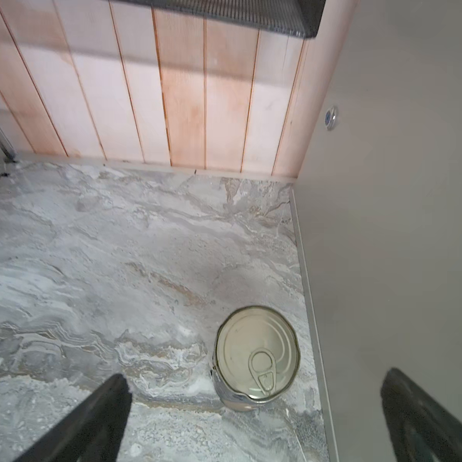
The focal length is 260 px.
sideways offset the pale tin lid located at (258, 353) vs gripper
Answer: right 0.5 centimetres
How far forward must the end effector still travel before its fingertips come level with the pale tin lid located at (258, 353)?
Answer: 9.4 centimetres
